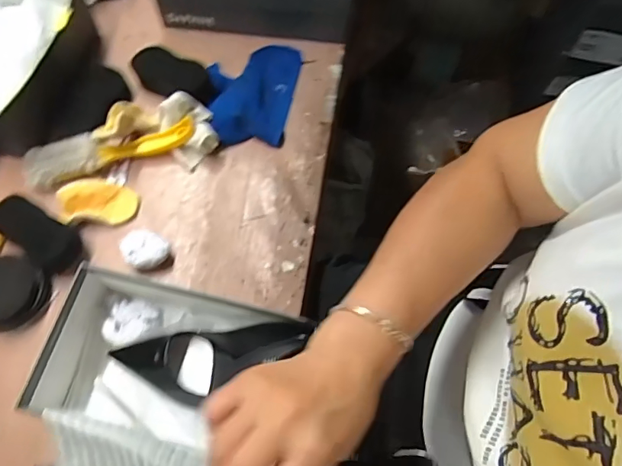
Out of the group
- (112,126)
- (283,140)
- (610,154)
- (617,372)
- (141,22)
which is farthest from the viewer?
(141,22)

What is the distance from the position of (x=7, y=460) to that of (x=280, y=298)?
34.6 cm

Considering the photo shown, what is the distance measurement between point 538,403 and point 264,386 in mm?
158

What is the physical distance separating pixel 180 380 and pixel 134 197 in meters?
0.255

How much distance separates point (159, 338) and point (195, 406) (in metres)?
0.084

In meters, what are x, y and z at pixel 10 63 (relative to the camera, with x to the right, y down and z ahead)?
(-0.377, -0.212, 0.574)

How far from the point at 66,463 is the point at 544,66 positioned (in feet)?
3.588

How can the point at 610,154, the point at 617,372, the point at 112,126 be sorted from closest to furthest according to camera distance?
the point at 617,372 → the point at 610,154 → the point at 112,126

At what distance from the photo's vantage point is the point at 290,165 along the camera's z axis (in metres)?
0.644

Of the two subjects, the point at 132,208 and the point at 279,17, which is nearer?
the point at 132,208

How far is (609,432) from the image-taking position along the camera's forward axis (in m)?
0.249

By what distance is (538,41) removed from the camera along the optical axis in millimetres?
1010

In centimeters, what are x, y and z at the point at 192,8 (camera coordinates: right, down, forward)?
(-17.8, -33.4, 70.9)

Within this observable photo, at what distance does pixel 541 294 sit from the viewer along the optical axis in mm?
299

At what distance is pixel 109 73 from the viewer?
678 mm

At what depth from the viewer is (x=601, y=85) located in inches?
12.37

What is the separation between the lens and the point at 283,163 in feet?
2.112

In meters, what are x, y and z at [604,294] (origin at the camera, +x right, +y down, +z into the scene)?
(0.148, 0.032, 0.255)

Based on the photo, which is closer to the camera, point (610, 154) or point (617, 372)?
point (617, 372)

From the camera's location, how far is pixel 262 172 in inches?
25.46

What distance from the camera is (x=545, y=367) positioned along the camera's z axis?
28.5 cm

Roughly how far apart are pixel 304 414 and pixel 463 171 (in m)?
0.224

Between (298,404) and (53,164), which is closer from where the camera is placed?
(298,404)
